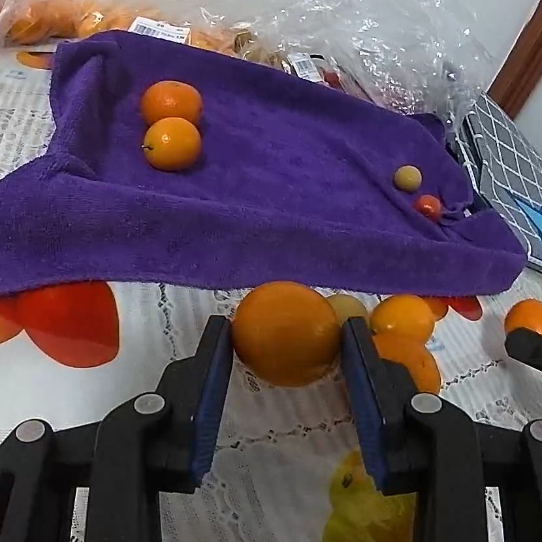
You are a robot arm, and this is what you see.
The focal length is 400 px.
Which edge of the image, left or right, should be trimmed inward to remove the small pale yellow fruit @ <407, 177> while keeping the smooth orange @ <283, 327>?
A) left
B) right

B

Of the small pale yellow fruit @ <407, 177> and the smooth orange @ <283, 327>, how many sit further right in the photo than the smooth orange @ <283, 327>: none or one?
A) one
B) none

A

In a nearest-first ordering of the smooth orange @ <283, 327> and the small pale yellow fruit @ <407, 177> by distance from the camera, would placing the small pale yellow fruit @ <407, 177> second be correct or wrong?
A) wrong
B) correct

B

